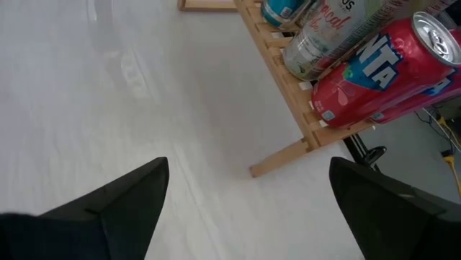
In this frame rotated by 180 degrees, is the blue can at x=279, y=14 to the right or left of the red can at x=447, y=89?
Right
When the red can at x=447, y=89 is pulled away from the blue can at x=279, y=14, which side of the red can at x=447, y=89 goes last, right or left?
Left
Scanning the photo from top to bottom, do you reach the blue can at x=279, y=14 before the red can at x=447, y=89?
Yes
